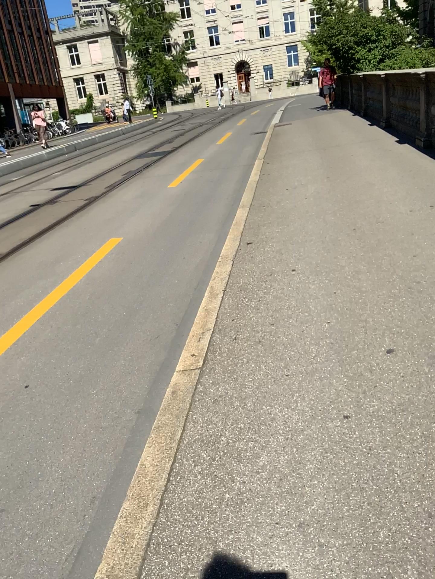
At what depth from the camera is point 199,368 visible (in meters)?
2.61

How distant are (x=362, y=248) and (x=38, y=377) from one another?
8.48 ft

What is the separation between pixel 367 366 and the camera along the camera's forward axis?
7.75 ft

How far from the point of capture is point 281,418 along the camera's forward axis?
6.92 feet

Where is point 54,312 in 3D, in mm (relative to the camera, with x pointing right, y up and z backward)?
(-1328, -197, -3908)

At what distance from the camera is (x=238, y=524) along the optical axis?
1.63 m

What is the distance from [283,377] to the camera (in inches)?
94.2

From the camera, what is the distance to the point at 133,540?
64.6 inches

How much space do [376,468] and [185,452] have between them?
75cm

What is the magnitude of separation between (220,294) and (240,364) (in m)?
1.00

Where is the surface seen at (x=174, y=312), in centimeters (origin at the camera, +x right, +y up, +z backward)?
(-32, -18, -356)

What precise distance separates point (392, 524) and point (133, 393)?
150 centimetres

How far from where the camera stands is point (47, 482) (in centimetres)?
210

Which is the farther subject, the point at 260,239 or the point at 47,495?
the point at 260,239

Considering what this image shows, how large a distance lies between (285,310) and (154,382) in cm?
95

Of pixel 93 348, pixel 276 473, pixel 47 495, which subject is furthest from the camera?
pixel 93 348

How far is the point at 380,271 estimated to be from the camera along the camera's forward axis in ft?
11.2

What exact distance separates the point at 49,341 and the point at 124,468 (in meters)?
1.55

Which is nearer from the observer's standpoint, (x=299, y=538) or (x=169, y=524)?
(x=299, y=538)

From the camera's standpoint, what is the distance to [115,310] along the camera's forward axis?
374 cm

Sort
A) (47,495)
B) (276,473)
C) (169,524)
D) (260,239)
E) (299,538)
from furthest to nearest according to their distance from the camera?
(260,239)
(47,495)
(276,473)
(169,524)
(299,538)

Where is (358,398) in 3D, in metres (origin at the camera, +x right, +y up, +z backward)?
(0.62, -0.49, -2.15)

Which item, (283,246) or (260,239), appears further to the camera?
(260,239)
